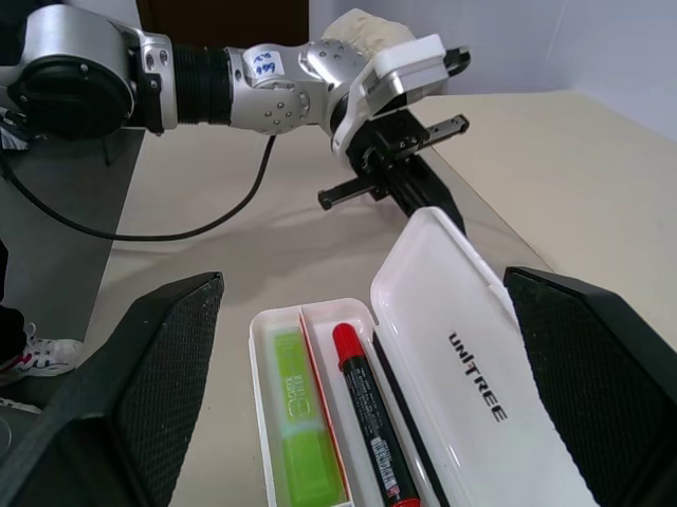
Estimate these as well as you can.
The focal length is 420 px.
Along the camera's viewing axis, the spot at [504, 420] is 198 mm out.
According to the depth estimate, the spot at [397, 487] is 217 mm from the camera.
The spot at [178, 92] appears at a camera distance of 284 mm.
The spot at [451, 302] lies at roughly 231 mm from the camera.
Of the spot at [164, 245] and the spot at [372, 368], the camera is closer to the spot at [372, 368].
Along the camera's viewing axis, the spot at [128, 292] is 324 mm out.
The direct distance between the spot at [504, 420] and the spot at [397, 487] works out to 67 mm.
